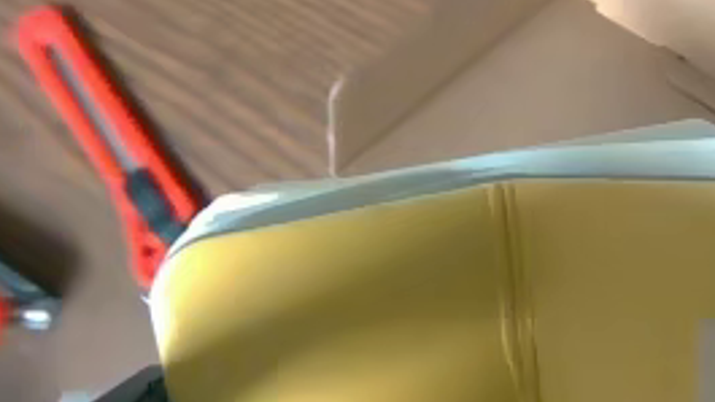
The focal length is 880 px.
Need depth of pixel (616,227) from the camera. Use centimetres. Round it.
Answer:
8 cm
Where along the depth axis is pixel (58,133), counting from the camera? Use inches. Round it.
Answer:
17 in
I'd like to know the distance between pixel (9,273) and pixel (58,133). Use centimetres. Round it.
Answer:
7 cm
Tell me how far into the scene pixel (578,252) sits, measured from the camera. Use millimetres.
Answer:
81 mm
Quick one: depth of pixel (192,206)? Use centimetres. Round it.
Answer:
39 cm
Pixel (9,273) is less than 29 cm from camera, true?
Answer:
no
